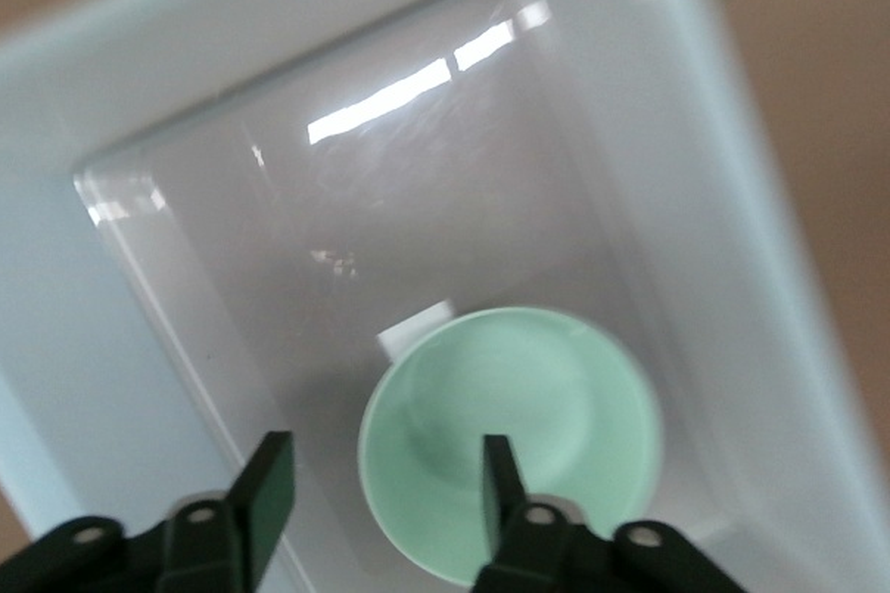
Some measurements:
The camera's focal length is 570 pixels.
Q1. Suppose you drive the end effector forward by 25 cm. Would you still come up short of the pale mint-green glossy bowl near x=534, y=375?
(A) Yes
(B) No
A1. B

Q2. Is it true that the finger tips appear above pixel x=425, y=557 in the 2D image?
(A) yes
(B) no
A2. A

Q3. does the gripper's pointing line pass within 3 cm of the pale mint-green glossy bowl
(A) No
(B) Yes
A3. A

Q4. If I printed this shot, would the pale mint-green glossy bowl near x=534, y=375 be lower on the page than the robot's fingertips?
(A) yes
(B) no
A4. B

